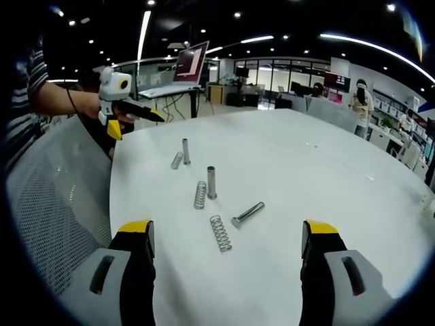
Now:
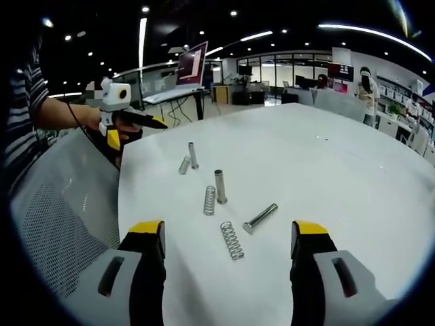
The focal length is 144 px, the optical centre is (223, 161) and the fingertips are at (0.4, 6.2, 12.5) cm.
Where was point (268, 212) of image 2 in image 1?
[255, 209]
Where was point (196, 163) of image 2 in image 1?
[188, 159]
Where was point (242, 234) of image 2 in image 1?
[230, 228]
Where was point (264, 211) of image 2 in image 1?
[251, 208]
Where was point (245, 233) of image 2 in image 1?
[233, 227]
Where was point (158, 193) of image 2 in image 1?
[150, 186]
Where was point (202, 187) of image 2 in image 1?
[194, 182]
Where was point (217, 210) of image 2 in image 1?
[207, 205]
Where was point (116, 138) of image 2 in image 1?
[117, 128]
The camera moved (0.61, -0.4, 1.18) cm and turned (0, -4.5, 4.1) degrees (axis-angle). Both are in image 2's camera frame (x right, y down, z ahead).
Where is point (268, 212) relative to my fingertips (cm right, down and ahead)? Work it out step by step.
Match in image 1: (255, 209)
Lens distortion: small
Corrected for the turn = (255, 209) rotated by (0, 4.5, -4.1) degrees = (271, 207)
Disparity in y = 207 - 212 = -5 px, too small to triangulate
Estimated depth: about 18.8 cm
Right of the camera: about 6.3 cm
Down from the camera: about 7.3 cm
Offset = (right, down, depth) - fingertips = (6.3, 7.3, 18.8) - (0.4, 6.2, 12.5) = (5.9, 1.1, 6.3) cm
Between the fingers? no
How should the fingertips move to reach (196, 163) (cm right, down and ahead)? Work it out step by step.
Match in image 1: (188, 159)
Lens distortion: small
Corrected for the turn = (188, 159) rotated by (0, 4.5, -4.1) degrees = (200, 161)
Disparity in x = 200 - 196 = 4 px, too small to triangulate
Estimated depth: about 31.4 cm
Right of the camera = (x - centre x) * depth / focal length = (196 - 223) * 31.4 / 144 = -5.9 cm
Down from the camera = (y - centre y) * depth / focal length = (163 - 161) * 31.4 / 144 = 0.4 cm
Offset = (right, down, depth) - fingertips = (-5.9, 0.4, 31.4) - (0.4, 6.2, 12.5) = (-6.3, -5.8, 18.9) cm
Between the fingers? no
